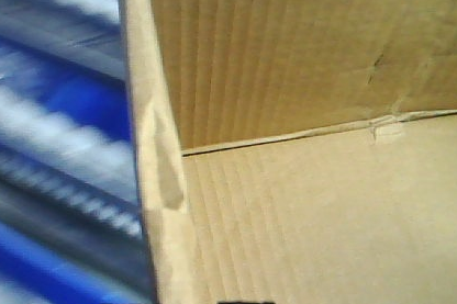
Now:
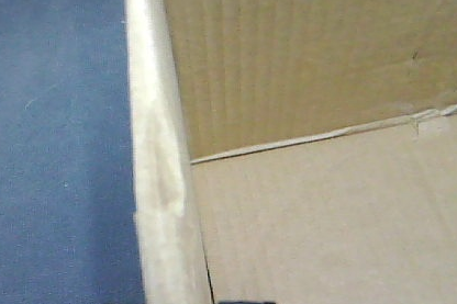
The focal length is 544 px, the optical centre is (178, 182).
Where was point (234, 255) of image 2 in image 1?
[204, 256]
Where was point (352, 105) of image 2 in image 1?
[320, 109]
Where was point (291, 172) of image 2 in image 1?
[260, 174]
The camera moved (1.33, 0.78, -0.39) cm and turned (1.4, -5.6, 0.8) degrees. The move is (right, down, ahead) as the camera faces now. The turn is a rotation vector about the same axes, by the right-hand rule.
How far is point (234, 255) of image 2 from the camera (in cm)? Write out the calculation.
Match in image 1: (204, 256)
Lens distortion: small
With the camera's turn undone = (204, 256) rotated by (-1.4, 5.6, -0.8) degrees = (259, 270)
Shift in x = 259 - 234 = 25 px
Pixels from centre = 259 - 178 = 81 px
Depth = (focal length * move right - pixels from centre * move ahead) / shift = (544 * 1.33 - 81 * (-0.39)) / 25 = (723.52 - (-31.59)) / 25 = 755.11 / 25 = 30.2 cm
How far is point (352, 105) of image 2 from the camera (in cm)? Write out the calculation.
Match in image 1: (320, 109)
Lens distortion: small
With the camera's turn undone = (320, 109) rotated by (-1.4, 5.6, -0.8) degrees = (377, 118)
Shift in x = 377 - 352 = 25 px
Pixels from centre = 377 - 178 = 199 px
Depth = (focal length * move right - pixels from centre * move ahead) / shift = (544 * 1.33 - 199 * (-0.39)) / 25 = (723.52 - (-77.61)) / 25 = 801.13 / 25 = 32.0 cm
